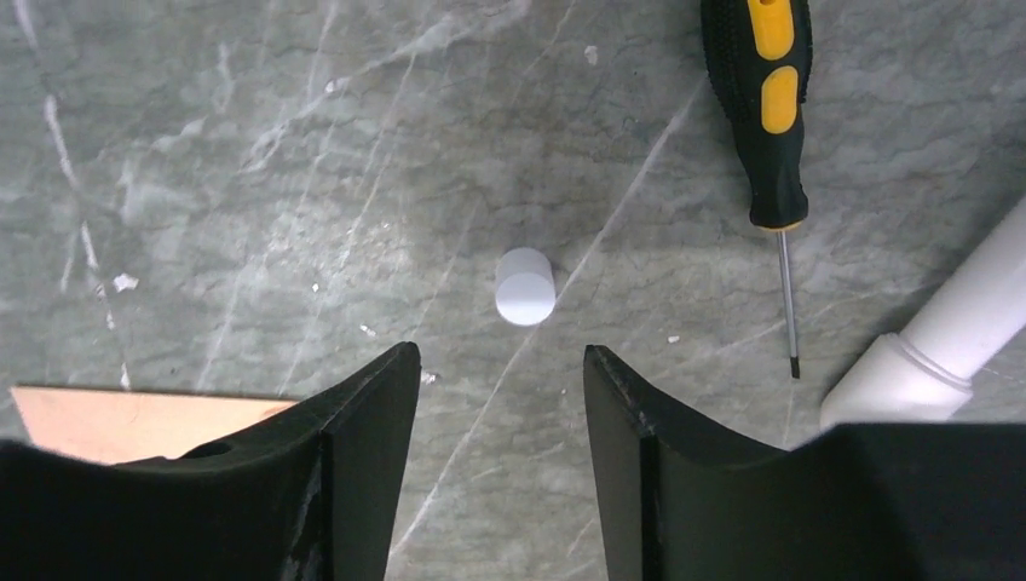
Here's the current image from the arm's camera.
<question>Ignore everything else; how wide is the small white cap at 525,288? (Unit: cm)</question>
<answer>Close to 1.9 cm.</answer>
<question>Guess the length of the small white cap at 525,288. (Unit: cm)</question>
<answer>Approximately 2.8 cm.</answer>
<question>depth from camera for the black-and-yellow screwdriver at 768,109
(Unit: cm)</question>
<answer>Roughly 14.4 cm.</answer>
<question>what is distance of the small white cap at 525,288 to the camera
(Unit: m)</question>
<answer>0.170 m.</answer>
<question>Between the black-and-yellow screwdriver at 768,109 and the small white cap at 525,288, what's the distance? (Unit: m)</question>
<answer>About 0.087 m, straight-line.</answer>
